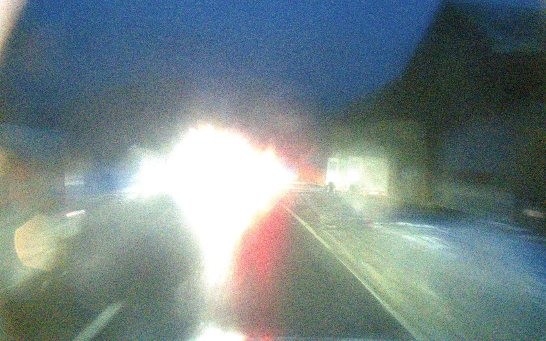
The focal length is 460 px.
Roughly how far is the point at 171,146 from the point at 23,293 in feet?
158

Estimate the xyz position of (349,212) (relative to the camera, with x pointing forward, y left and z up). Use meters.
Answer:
(15.87, -2.49, -1.49)

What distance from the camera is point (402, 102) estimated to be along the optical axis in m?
25.7

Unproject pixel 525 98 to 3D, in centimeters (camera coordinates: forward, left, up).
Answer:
(1586, -859, 228)

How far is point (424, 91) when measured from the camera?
2325 centimetres

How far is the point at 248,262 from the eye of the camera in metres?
7.44

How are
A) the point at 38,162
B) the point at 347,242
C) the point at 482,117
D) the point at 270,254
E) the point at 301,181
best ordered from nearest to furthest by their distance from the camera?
the point at 38,162 → the point at 270,254 → the point at 347,242 → the point at 482,117 → the point at 301,181

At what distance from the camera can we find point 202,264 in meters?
7.36

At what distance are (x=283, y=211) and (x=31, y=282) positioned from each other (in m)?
12.3

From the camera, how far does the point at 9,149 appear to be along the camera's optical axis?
4.68 metres

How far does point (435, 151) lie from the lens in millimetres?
22962

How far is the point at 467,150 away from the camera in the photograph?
67.4 feet

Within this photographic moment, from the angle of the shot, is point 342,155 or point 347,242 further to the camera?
point 342,155

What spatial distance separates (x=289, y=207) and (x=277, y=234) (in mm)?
7130

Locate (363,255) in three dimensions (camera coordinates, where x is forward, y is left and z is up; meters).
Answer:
(7.78, -1.46, -1.41)

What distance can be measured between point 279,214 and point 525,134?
29.5 feet

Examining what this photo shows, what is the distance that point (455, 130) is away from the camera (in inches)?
845

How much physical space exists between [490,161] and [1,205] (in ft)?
59.6

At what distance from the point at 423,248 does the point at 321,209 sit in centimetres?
889

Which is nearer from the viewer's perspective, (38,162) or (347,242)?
(38,162)

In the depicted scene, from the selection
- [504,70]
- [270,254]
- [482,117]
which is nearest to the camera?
[270,254]

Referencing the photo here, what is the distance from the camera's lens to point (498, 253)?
808 centimetres

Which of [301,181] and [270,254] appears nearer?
[270,254]
